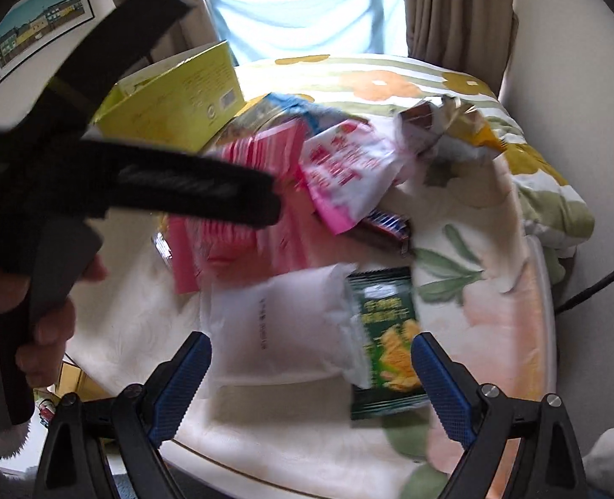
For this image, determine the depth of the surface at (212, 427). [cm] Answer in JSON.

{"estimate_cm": 13.2}

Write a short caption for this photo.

A gripper with blue pads reaches toward a pile of packaged snacks on a floral-patterned table.

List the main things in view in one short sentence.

There are several snack packets, a yellow-green box, a floral-patterned surface, patterned bedding, curtains, a hand and a black gripper.

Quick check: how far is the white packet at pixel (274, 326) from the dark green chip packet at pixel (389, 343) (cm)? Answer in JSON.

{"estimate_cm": 6.9}

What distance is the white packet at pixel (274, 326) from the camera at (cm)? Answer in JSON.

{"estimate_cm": 13.9}

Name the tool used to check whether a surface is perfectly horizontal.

A spirit level

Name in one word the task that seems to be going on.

Grasping

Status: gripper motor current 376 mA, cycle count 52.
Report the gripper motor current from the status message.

The gripper motor current is 376 mA.

